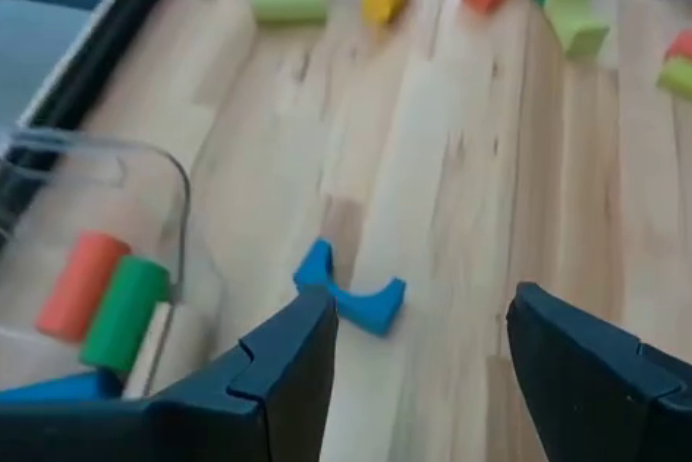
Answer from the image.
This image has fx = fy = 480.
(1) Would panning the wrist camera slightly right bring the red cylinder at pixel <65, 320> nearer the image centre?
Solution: No.
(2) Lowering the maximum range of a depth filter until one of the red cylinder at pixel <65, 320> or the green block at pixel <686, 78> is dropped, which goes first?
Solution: The green block.
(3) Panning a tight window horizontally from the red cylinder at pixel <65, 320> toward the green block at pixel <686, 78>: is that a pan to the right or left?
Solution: Right.
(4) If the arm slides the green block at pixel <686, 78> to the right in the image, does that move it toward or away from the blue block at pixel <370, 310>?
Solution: Away from.
